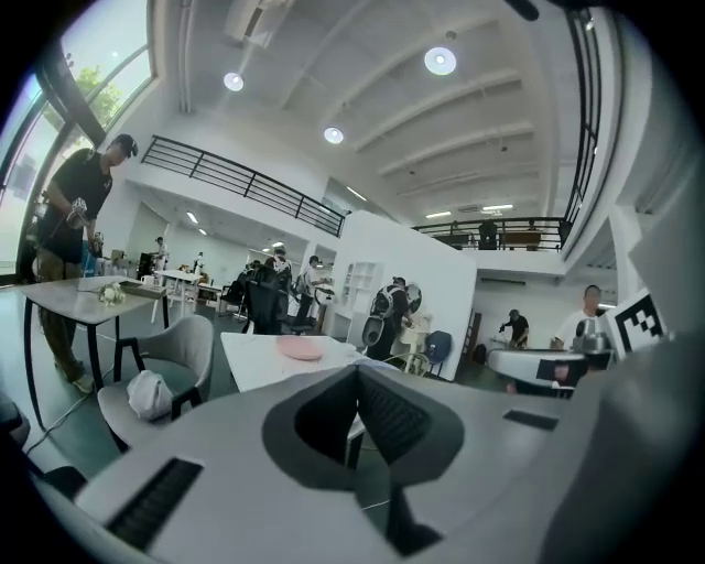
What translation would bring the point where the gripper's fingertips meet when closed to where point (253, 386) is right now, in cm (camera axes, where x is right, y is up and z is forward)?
(-29.6, -24.4, 28.7)

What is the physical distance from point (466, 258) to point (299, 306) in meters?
3.604

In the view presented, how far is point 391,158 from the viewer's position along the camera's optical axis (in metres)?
5.303

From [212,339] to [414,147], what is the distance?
6863mm

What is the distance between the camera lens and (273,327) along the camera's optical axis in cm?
129.8

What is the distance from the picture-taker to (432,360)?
90.36 inches

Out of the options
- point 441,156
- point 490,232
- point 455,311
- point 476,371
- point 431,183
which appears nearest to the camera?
point 455,311

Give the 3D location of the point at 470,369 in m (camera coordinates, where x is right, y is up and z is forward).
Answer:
(2.721, -1.979, 3.127)

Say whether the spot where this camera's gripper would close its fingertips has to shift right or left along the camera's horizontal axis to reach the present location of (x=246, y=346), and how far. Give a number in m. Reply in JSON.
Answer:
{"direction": "left", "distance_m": 0.469}

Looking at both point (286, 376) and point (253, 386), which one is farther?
point (286, 376)

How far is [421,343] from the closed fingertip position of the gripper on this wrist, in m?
2.715

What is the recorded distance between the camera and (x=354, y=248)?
4.607 metres

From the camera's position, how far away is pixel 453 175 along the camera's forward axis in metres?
4.973

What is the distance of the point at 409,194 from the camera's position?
22.023 feet

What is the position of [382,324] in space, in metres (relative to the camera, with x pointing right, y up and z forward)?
(0.418, -0.569, 2.287)

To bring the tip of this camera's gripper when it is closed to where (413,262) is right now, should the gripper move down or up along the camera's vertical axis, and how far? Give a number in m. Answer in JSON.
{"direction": "up", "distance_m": 0.474}

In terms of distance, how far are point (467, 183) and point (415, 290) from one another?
17.757 ft

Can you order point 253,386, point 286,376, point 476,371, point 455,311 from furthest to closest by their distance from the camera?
1. point 476,371
2. point 455,311
3. point 286,376
4. point 253,386

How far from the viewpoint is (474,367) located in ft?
10.778

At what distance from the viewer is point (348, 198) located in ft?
22.275

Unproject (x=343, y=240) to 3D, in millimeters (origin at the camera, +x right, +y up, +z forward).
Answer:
(-313, 1365, 5101)

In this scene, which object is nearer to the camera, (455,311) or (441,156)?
(455,311)

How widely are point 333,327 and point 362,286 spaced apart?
3.733ft

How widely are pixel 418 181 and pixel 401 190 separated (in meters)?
0.968

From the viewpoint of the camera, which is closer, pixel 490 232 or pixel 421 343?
pixel 421 343

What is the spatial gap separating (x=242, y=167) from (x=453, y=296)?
5617mm

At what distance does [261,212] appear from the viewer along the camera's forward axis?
379.3cm
